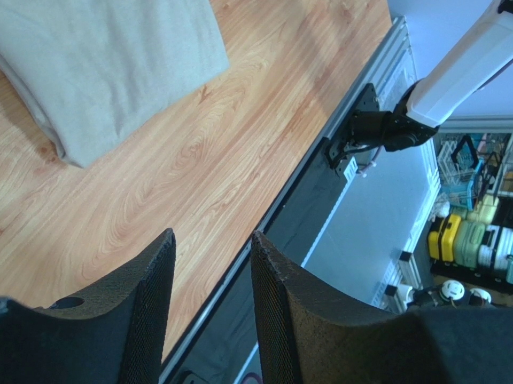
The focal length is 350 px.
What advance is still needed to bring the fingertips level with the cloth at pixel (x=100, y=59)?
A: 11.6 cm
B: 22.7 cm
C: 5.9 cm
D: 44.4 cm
B
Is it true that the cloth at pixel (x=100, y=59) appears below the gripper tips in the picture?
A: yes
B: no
B
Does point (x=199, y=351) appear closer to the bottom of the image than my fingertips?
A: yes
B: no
A
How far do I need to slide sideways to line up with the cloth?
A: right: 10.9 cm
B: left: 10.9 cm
B
